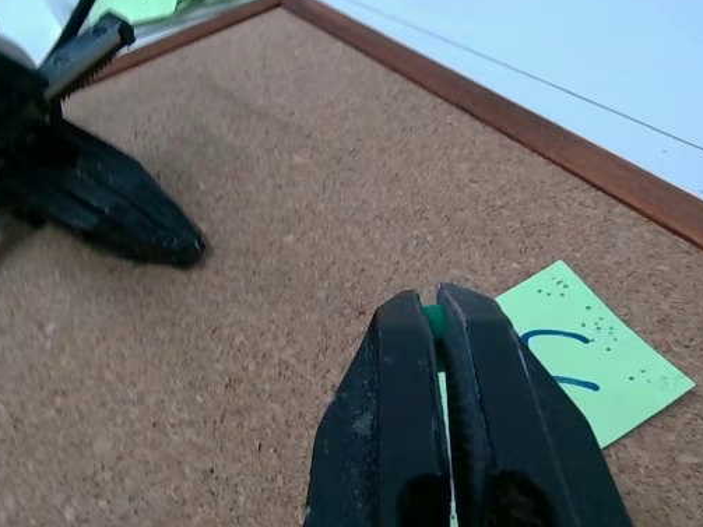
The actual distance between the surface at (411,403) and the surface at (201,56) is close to 28.4 centimeters.
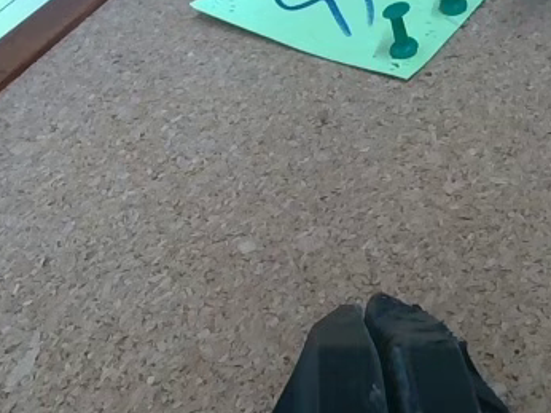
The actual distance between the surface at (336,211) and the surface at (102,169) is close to 5.8 centimeters.
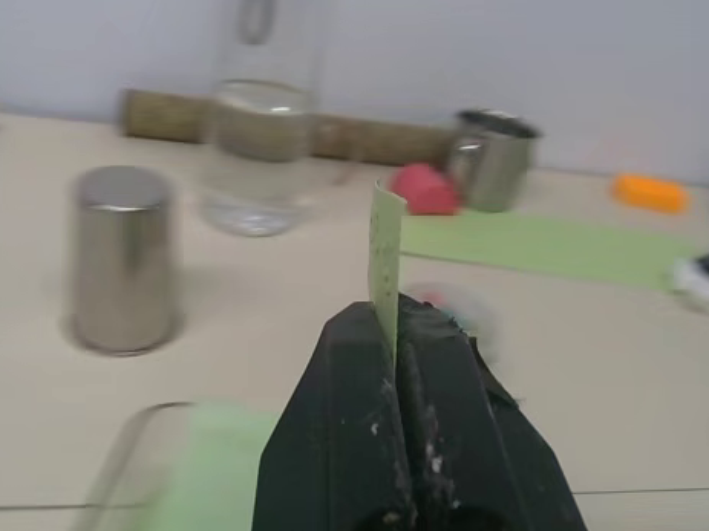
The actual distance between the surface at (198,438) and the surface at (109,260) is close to 9.5 centimeters.
